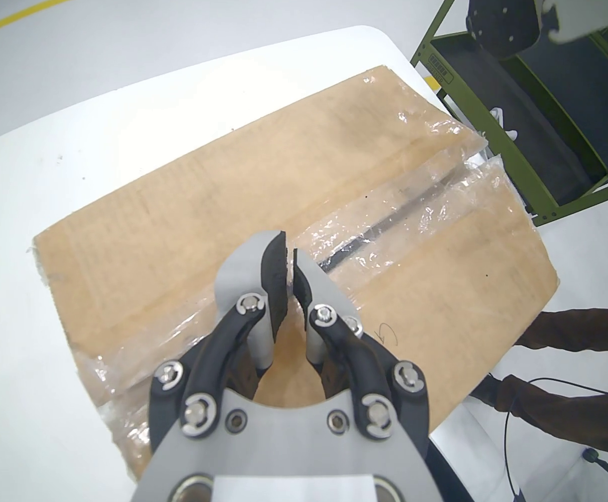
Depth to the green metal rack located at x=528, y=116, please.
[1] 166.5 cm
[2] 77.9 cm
[2] 77.9 cm
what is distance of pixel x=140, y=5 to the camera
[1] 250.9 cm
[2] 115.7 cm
[2] 115.7 cm
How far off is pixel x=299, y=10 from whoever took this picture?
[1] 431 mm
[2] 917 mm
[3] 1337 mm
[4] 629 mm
[3] 1337 mm
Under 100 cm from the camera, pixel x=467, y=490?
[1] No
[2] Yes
[2] Yes
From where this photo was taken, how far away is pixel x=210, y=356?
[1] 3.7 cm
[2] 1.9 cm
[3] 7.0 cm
[3] 7.0 cm
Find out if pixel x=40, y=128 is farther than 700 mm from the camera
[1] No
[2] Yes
[1] No
